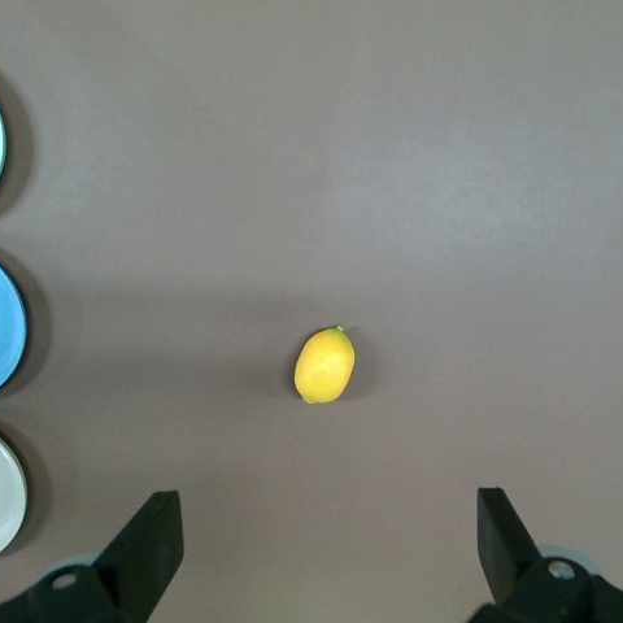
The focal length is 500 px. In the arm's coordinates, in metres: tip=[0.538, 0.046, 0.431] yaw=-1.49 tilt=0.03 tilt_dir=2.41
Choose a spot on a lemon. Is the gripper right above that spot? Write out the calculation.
Lemon: at (325, 366)
Going straight down, the gripper lands at: (360, 313)
Gap right in the image ≈ -0.037 m
Gap up in the image ≈ -0.050 m
Image right, in the arm's axes = (cos(yaw), sin(yaw)) = (cos(-1.49), sin(-1.49)) = (0.081, -0.997)
Image up, in the arm's axes = (-sin(yaw), cos(yaw)) = (0.997, 0.081)
Move = gap right × image right + gap up × image up = -0.037 × (0.081, -0.997) + (-0.050) × (0.997, 0.081) = (-0.053, 0.033) m
Target = tip + move = (0.538, 0.046) + (-0.053, 0.033) = (0.485, 0.079) m
Length of the move = √((-0.053)² + 0.033²) = 0.062 m
Lined up (within 0.02 m)? 0.062 ≥ 0.02, so no
